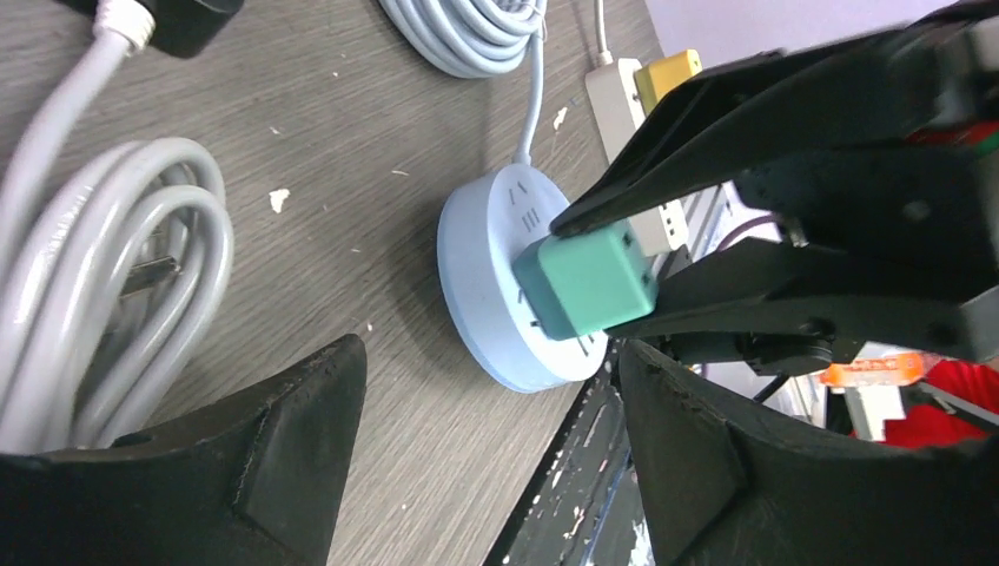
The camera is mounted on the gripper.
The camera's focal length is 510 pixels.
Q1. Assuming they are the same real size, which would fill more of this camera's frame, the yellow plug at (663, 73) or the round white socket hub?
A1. the round white socket hub

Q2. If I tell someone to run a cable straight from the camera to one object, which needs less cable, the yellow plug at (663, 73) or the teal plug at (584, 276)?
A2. the teal plug

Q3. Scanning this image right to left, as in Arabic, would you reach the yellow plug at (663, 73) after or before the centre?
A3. before

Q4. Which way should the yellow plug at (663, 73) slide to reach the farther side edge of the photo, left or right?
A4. left

